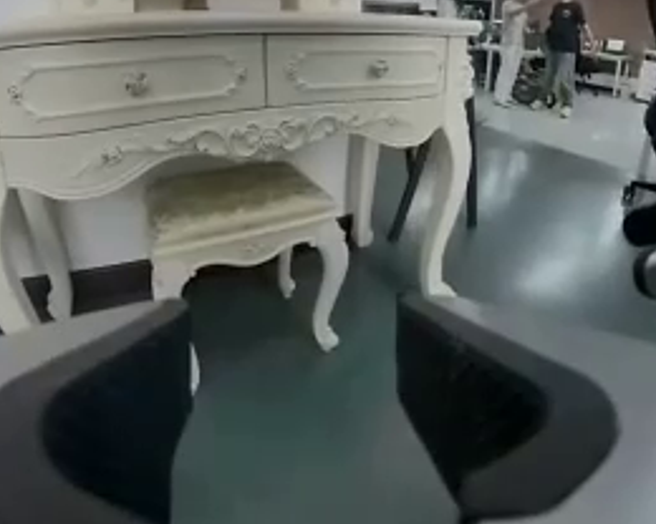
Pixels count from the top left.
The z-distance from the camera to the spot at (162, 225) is 0.562 meters.
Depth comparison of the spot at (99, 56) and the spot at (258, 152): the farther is the spot at (258, 152).
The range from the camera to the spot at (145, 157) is 0.454 meters.
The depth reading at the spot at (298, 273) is 1.095 meters.
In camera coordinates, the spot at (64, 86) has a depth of 0.346 meters.
